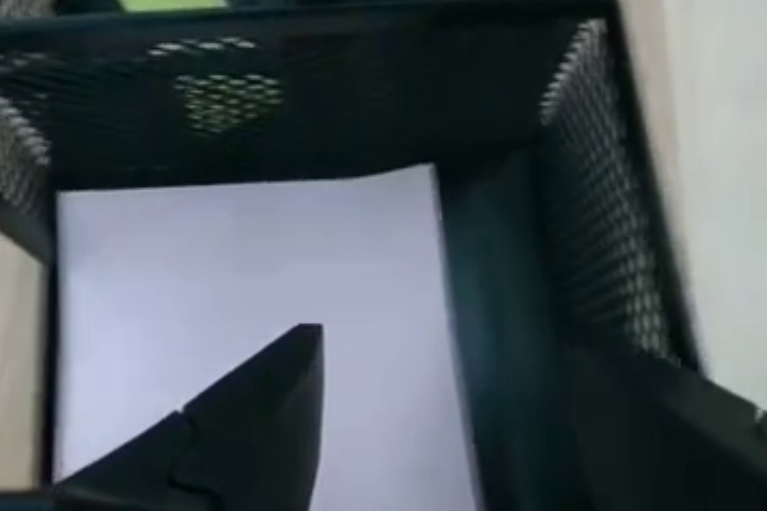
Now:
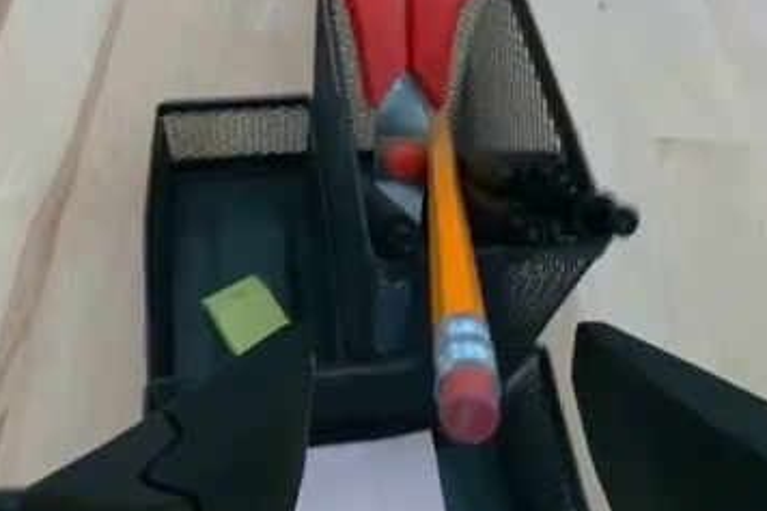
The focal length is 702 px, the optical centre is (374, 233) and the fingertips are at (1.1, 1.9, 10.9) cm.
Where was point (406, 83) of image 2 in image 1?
out of view
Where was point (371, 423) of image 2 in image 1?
[344, 147]
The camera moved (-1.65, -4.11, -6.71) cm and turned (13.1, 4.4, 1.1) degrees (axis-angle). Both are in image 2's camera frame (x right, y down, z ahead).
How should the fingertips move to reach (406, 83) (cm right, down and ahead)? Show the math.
Same point in image 1: out of view, so can't triangulate
Estimated depth ≈ 16.6 cm
Right of the camera = (x − centre x) × depth ÷ focal length = (406 − 374) × 16.6 ÷ 702 = 0.8 cm
Down from the camera = (y − centre y) × depth ÷ focal length = (83 − 233) × 16.6 ÷ 702 = -3.5 cm
From the fingertips = (right, down, depth) − fingertips = (0.8, -3.5, 16.6) − (1.1, 1.9, 10.9) = (-0.3, -5.4, 5.7) cm
Would closing now pinch that exact spot? no
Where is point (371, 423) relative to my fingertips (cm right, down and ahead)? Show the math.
Same point in image 1: (344, 147)
Lens distortion: small
With the camera's turn undone = (344, 147) rotated by (-13.1, -4.4, -1.1) degrees = (289, 309)
Shift in y = 309 − 423 = -114 px
Pixels from centre = 309 − 233 = 76 px
Depth = (focal length × move down − pixels from centre × move ahead) ÷ shift = (702 × (-4.11) − 76 × (-6.71)) ÷ (-114) = (-2885.22 − (-509.96)) ÷ (-114) = -2375.26 ÷ (-114) = 20.8 cm
Right of the camera = (x − centre x) × depth ÷ focal length = (371 − 374) × 20.8 ÷ 702 = -0.1 cm
Down from the camera = (y − centre y) × depth ÷ focal length = (423 − 233) × 20.8 ÷ 702 = 5.6 cm
From the fingertips = (right, down, depth) − fingertips = (-0.1, 5.6, 20.8) − (1.1, 1.9, 10.9) = (-1.2, 3.7, 9.9) cm
Would closing now pinch that exact spot? no
